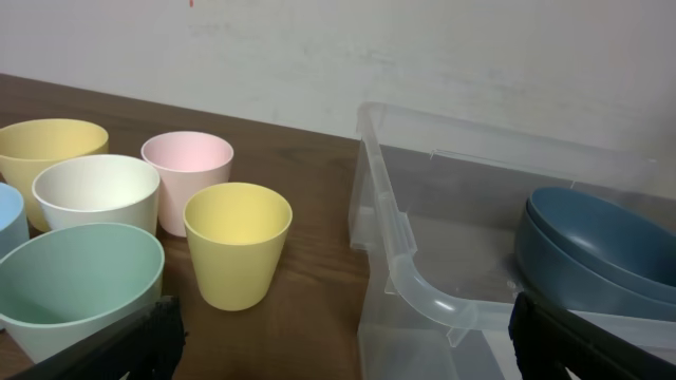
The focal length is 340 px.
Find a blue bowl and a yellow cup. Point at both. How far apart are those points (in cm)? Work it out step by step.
Blue bowl: at (614, 241), depth ≈ 39.4 cm
Yellow cup: at (238, 215), depth ≈ 29.3 cm
Difference in the image plane ≈ 40.7 cm
Depth difference = 39.4 - 29.3 = 10.1 cm
Total distance = sqrt(difference in the image plane^2 + depth difference^2) = sqrt(40.7^2 + 10.1^2) = 41.9 cm
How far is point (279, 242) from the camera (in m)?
0.249
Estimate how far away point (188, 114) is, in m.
0.568
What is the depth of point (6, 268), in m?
0.183
